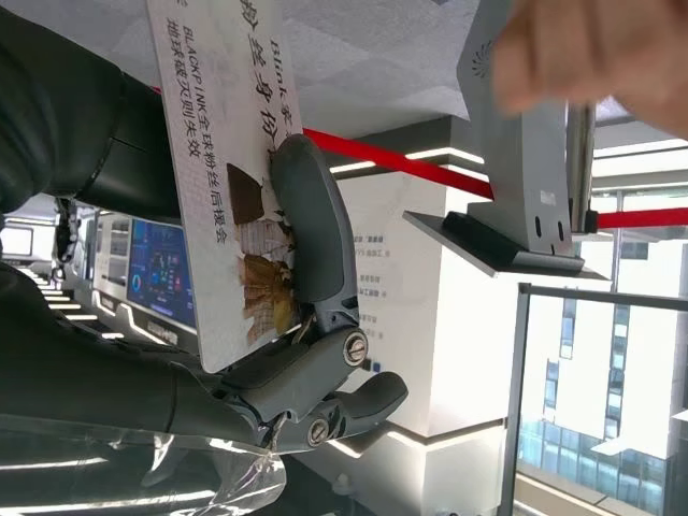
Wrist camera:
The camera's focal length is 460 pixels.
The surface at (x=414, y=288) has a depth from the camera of 3.26 m.
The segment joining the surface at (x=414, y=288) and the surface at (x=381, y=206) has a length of 0.72 m.
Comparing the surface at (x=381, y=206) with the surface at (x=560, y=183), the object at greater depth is the surface at (x=381, y=206).
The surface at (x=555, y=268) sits 1.11 m from the camera.
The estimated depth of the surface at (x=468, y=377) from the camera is 3.34 m.
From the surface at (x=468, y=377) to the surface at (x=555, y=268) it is 2.42 m.
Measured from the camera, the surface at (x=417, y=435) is 3.10 m away.
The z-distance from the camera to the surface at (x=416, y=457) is 3.09 m.
